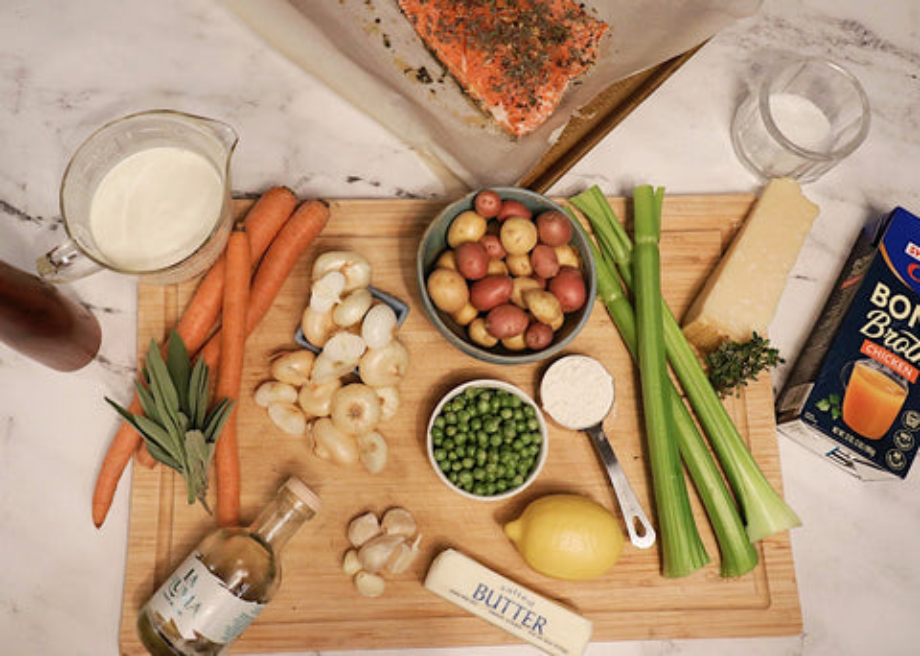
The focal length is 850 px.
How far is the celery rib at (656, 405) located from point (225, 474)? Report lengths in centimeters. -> 29.0 cm
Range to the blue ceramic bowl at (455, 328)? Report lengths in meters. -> 0.555 m
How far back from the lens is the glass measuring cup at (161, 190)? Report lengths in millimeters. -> 545 mm
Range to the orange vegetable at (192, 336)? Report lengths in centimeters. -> 57.8 cm
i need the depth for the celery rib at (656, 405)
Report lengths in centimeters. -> 57.0 cm
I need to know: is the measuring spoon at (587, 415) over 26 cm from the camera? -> yes
